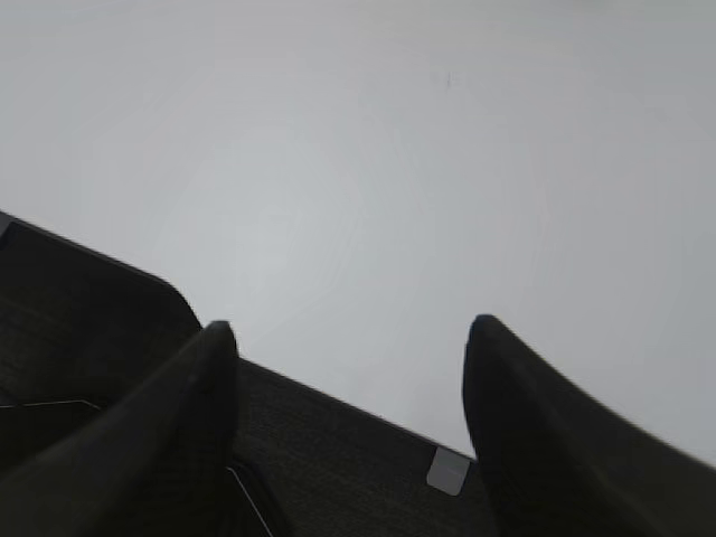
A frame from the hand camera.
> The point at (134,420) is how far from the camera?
~8.0 cm
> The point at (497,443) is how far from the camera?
~10.1 cm
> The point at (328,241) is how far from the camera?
~34.3 cm
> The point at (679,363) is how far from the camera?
~32.2 cm
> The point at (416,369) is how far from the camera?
~31.5 cm
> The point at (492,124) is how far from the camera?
~37.9 cm
